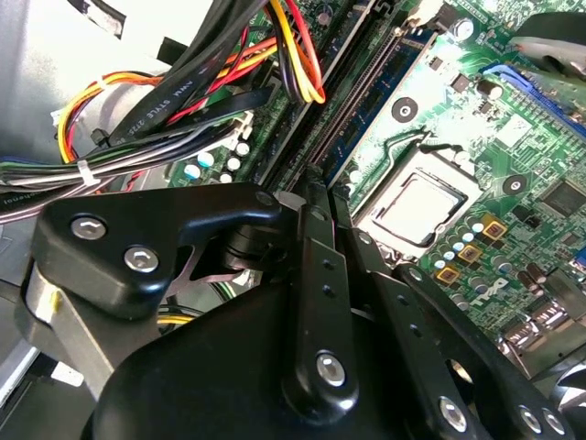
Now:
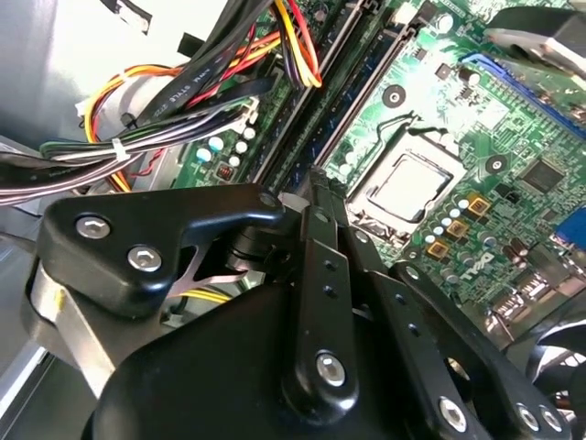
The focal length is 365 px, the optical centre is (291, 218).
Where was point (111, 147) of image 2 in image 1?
[76, 170]
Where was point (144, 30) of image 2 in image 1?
[117, 34]
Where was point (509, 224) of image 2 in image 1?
[526, 248]
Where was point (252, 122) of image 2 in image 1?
[245, 137]
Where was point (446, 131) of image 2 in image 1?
[461, 148]
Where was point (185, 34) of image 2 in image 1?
[166, 38]
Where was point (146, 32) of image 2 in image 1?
[119, 36]
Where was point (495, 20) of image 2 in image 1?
[525, 28]
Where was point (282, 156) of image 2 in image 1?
[279, 174]
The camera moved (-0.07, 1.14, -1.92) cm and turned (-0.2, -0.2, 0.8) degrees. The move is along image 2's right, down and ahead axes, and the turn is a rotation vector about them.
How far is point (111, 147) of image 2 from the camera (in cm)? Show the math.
In image 1: (76, 170)
Lens distortion: small
Corrected for the turn = (76, 170) rotated by (0.2, 0.2, -0.8) degrees = (77, 172)
Parallax in x = 77 - 111 = -34 px
Pixels from centre = 77 - 291 = -214 px
Depth = (focal length * move right - pixels from centre * move ahead) / parallax = (365 * (-0.07) - (-214) * (-1.92)) / (-34) = (-25.55 - 410.88) / (-34) = -436.43 / (-34) = 12.8 cm
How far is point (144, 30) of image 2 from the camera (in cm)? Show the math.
In image 1: (117, 34)
Lens distortion: small
Corrected for the turn = (117, 34) rotated by (0.2, 0.2, -0.8) degrees = (116, 35)
Parallax in x = 116 - 144 = -28 px
Pixels from centre = 116 - 291 = -175 px
Depth = (focal length * move right - pixels from centre * move ahead) / parallax = (365 * (-0.07) - (-175) * (-1.92)) / (-28) = (-25.55 - 336) / (-28) = -361.55 / (-28) = 12.9 cm
